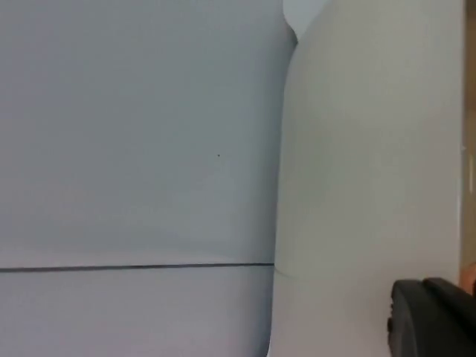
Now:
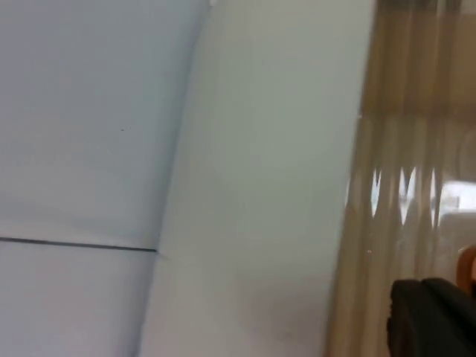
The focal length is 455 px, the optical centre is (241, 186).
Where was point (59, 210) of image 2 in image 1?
[173, 236]
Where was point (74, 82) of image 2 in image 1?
[175, 119]
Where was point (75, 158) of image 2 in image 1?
[182, 187]
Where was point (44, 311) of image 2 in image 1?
[169, 328]
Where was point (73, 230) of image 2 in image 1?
[186, 253]
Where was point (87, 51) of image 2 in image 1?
[183, 88]
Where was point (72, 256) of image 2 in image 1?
[188, 276]
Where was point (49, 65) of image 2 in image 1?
[153, 107]
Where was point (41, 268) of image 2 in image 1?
[163, 289]
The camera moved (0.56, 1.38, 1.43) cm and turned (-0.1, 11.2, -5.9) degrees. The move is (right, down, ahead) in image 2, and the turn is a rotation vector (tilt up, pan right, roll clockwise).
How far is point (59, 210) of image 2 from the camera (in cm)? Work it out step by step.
Match in image 1: (173, 236)
Lens distortion: small
Corrected for the turn = (173, 236) rotated by (0.1, -11.2, 5.9) degrees = (73, 225)
Shift in y = 225 - 210 = 15 px
Pixels from centre = 225 - 186 = 39 px
Depth = (focal length * move down - pixels from centre * move ahead) / shift = (455 * 1.38 - 39 * 1.43) / 15 = (627.9 - 55.77) / 15 = 572.13 / 15 = 38.1 cm
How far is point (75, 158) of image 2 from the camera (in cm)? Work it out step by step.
Match in image 1: (182, 187)
Lens distortion: small
Corrected for the turn = (182, 187) rotated by (0.1, -11.2, 5.9) degrees = (88, 175)
Shift in y = 175 - 158 = 17 px
Pixels from centre = 175 - 186 = -11 px
Depth = (focal length * move down - pixels from centre * move ahead) / shift = (455 * 1.38 - (-11) * 1.43) / 17 = (627.9 - (-15.73)) / 17 = 643.63 / 17 = 37.9 cm
